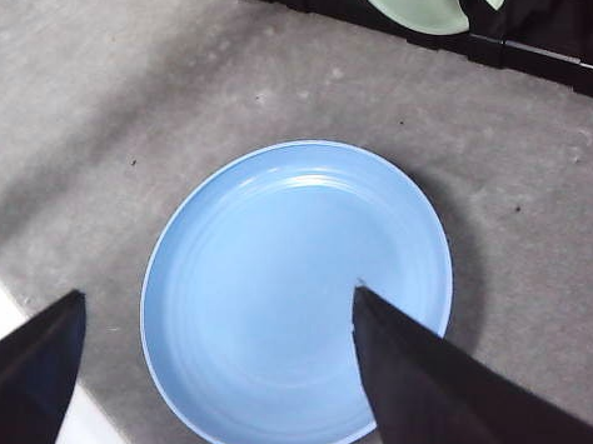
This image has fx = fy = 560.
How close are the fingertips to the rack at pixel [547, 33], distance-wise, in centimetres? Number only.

33.3

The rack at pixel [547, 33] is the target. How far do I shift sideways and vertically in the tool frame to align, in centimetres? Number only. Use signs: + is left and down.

[-20.8, -2.5]

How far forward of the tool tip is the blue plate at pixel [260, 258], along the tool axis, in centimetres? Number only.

22.9

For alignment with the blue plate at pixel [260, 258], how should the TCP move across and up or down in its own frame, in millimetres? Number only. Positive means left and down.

[-30, 120]

